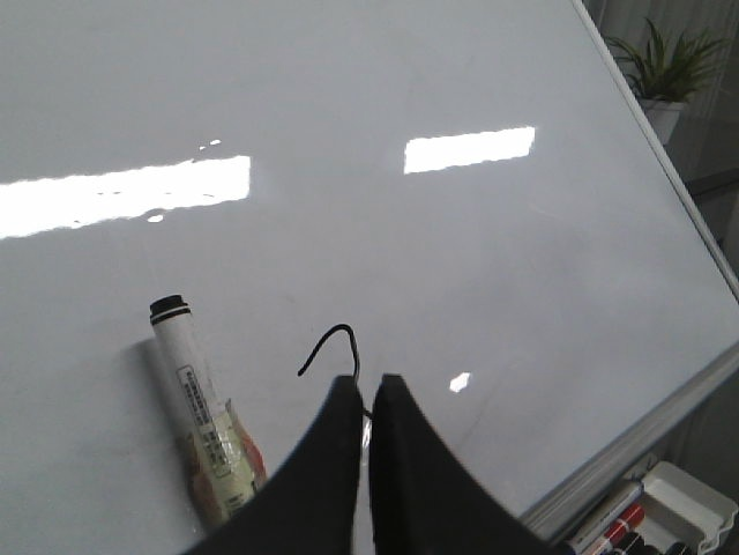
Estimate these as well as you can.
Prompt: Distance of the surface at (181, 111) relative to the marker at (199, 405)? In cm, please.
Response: Roughly 14.6 cm.

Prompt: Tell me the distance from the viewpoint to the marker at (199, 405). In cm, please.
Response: 21.2 cm or so.

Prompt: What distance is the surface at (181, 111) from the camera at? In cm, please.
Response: Around 28.1 cm.

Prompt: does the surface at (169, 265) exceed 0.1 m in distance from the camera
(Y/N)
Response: Y

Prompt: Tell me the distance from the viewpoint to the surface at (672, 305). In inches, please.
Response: Approximately 19.6 in.

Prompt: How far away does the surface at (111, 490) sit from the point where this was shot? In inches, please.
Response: Roughly 8.1 in.

